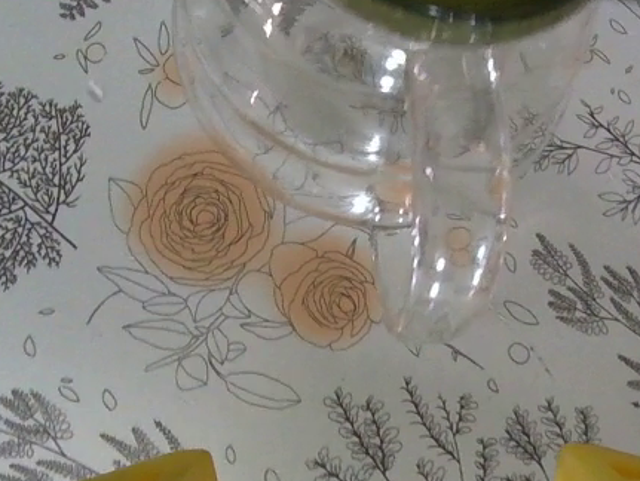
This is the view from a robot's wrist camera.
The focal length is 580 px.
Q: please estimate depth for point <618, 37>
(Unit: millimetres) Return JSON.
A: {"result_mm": 175}
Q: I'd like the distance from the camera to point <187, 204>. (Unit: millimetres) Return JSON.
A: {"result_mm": 165}
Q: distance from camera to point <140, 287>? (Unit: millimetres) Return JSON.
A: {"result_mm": 161}
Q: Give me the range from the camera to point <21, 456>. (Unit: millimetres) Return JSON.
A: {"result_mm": 153}
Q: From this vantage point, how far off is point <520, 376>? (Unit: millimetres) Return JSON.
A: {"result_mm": 157}
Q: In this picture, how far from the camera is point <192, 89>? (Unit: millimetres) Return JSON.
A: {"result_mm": 171}
